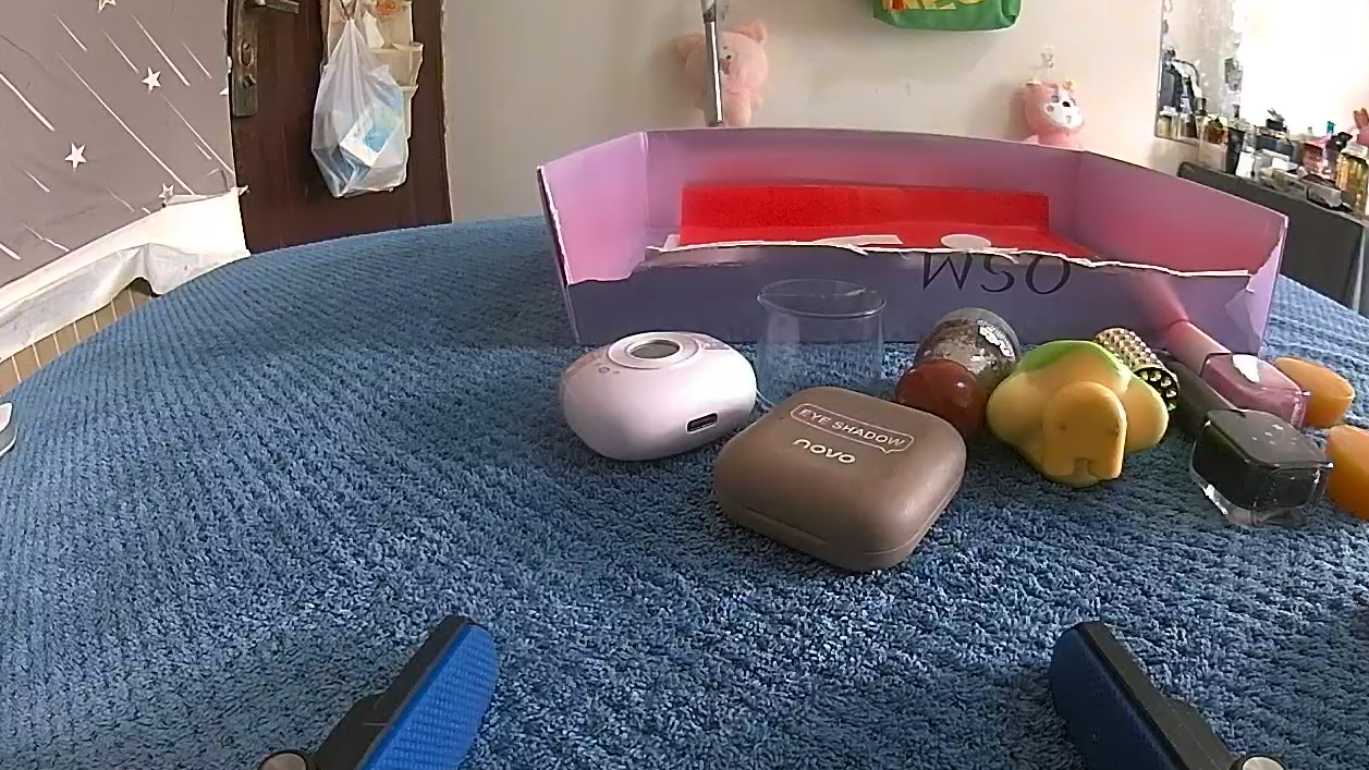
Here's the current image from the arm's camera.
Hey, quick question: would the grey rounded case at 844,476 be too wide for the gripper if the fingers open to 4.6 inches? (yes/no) No
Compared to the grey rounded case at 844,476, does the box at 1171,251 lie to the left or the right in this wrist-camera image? right
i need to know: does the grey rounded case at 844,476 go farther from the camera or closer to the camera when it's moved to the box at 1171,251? farther
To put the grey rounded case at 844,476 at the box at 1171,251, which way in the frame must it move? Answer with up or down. up
